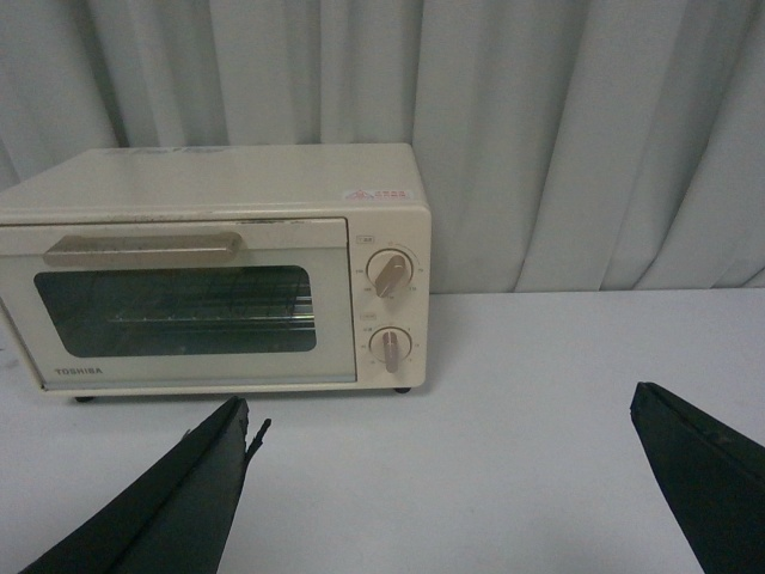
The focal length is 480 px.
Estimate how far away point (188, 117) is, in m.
0.511
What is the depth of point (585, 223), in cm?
56.3
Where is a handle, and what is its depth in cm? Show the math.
Pixel: (75, 250)
Opposite edges: (45, 253), (238, 248)
Span in the image = √((238 − 45)² + (253 − 248)²) = 193 px
Actual span ≈ 13.6 cm
Depth = focal length × actual span ÷ span in the image = 480 × 13.6 ÷ 193 = 33.8 cm
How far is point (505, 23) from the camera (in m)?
0.463
